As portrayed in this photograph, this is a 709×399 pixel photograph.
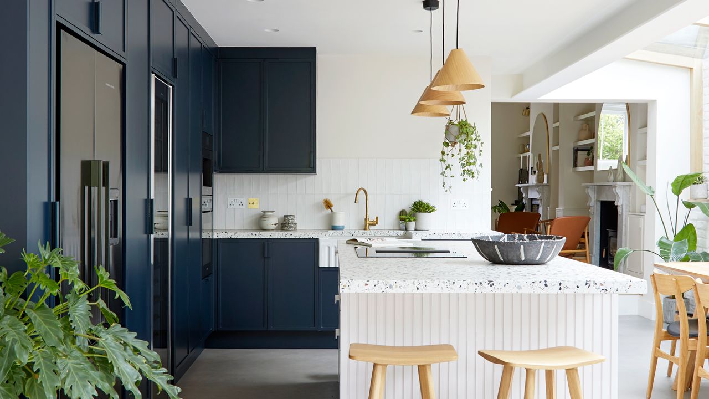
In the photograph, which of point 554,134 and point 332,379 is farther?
point 554,134

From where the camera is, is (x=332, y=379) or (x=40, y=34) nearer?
(x=40, y=34)

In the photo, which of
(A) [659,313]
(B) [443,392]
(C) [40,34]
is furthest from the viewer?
(A) [659,313]

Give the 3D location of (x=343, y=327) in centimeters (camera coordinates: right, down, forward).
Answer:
(-5, 51, 219)

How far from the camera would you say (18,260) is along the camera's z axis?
175 centimetres

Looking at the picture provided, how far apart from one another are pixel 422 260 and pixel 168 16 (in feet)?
7.17

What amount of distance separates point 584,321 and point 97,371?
5.78 ft

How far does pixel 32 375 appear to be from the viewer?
55.1 inches

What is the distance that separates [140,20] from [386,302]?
1923 mm

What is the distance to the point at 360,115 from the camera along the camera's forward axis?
16.5 ft

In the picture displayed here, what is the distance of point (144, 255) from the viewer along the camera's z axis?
2822 mm

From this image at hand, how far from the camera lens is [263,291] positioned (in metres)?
4.53

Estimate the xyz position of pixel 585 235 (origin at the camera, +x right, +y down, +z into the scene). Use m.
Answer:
(2.96, 0.46, 6.95)

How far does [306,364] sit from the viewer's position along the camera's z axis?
13.5 ft

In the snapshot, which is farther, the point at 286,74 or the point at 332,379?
the point at 286,74

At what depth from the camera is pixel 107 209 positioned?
7.58 feet

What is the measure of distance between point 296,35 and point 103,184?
2.48 metres

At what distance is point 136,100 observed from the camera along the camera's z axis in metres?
2.74

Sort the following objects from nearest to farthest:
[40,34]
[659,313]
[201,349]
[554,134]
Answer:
1. [40,34]
2. [659,313]
3. [201,349]
4. [554,134]

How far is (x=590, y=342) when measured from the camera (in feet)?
7.13

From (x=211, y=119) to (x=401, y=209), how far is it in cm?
187

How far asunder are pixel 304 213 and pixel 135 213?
7.93ft

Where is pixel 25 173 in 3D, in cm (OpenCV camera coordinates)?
(-106, -8, 174)
